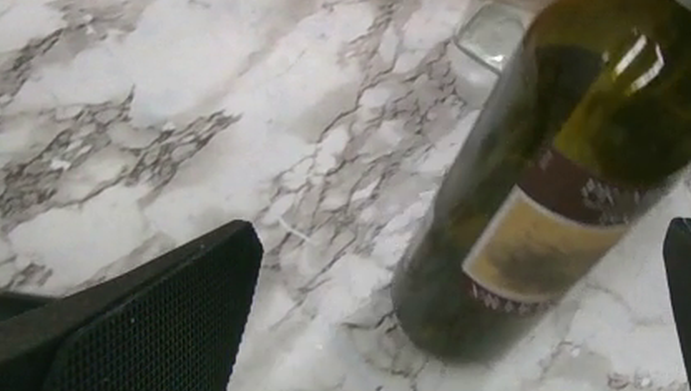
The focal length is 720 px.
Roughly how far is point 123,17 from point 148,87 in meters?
0.050

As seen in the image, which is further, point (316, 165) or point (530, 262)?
point (316, 165)

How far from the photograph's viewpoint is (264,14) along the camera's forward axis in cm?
46.3

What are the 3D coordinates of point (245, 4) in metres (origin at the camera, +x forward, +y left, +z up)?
(0.464, 0.061, 0.120)

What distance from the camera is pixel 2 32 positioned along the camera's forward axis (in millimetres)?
426

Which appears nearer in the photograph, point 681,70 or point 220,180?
point 681,70

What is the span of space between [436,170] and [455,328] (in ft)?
0.444

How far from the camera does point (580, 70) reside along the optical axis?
207 mm

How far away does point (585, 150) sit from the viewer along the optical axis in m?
0.216

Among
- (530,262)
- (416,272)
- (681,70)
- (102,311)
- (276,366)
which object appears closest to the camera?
(102,311)

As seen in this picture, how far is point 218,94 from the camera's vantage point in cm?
43.2

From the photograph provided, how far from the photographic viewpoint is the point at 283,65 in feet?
1.470

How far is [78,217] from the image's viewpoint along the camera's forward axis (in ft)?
1.270

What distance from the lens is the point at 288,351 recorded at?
1.225 ft

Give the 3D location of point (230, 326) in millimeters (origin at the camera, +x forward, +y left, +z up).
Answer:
(143, 20, -24)

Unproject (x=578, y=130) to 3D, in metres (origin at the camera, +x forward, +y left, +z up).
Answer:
(0.213, -0.072, 0.020)

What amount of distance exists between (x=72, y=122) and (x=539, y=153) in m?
0.273

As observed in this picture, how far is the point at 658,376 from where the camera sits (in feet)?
1.305

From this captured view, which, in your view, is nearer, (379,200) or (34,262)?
(34,262)

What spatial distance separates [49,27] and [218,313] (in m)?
0.346

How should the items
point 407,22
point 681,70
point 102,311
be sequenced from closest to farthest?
1. point 102,311
2. point 681,70
3. point 407,22

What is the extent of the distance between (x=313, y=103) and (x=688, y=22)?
0.274 meters

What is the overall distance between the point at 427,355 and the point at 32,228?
0.663 feet
